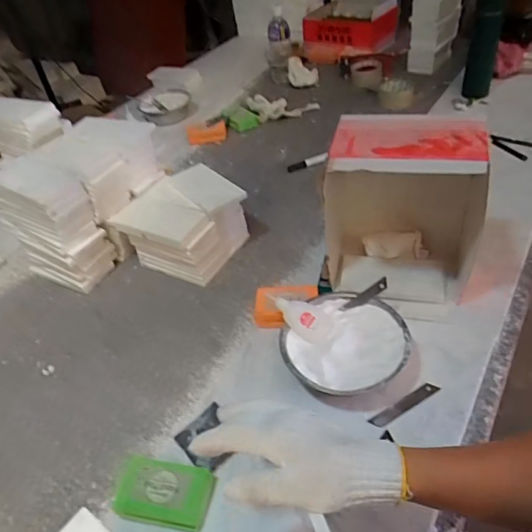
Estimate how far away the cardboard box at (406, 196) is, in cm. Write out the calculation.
Endpoints: (409, 114), (409, 301)
True size ≈ 26.3 cm
Size in the image = 301 − 114 = 187 px
Focal length ≈ 460 px
Depth = focal length × true size ÷ size in the image = 460 × 26.3 ÷ 187 = 64.7 cm
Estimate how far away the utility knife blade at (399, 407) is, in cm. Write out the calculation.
Endpoints: (373, 425), (435, 385)
True size ≈ 9.2 cm
Size in the image = √((435 − 373)² + (425 − 385)²) = 74 px
Depth = focal length × true size ÷ size in the image = 460 × 9.2 ÷ 74 = 57.2 cm
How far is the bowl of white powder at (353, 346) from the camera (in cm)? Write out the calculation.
Endpoints: (279, 352), (419, 352)
True size ≈ 18.3 cm
Size in the image = 419 − 279 = 140 px
Depth = focal length × true size ÷ size in the image = 460 × 18.3 ÷ 140 = 60.1 cm
